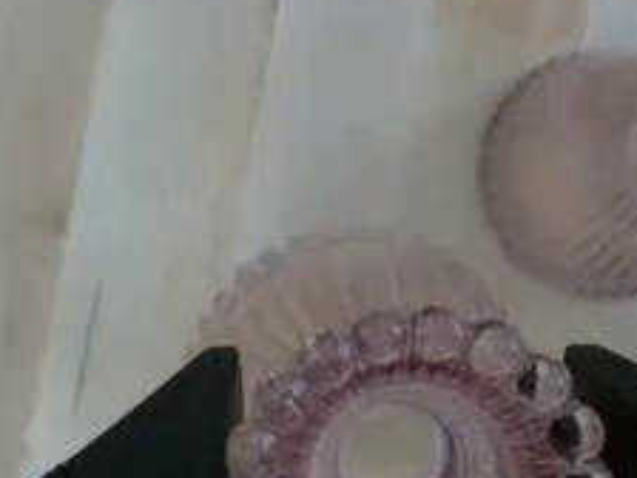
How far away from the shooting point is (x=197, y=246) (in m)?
0.255

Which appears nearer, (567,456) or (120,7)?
(567,456)

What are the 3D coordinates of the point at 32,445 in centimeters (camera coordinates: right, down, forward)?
(-7.7, 5.5, 25.0)

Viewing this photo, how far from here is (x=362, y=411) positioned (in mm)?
103

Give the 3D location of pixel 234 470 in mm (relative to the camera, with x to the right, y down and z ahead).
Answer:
(-9, 24, 96)

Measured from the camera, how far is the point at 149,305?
0.253 meters

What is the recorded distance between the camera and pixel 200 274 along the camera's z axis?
0.835 ft

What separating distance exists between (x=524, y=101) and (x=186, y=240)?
103 mm

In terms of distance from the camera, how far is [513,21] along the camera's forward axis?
0.861ft

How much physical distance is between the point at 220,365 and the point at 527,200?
175 mm

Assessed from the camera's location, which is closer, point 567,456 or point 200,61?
point 567,456

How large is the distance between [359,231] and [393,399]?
15.2 centimetres

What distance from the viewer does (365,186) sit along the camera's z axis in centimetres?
25.8

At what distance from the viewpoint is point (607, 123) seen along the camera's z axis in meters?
0.261

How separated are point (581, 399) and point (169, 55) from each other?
0.192m

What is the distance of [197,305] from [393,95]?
0.080m

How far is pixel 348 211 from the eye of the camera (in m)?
0.257

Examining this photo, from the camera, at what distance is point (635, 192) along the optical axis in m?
0.259

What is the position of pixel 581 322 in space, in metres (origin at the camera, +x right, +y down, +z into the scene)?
(0.073, 0.023, 0.256)

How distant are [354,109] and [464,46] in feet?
0.120
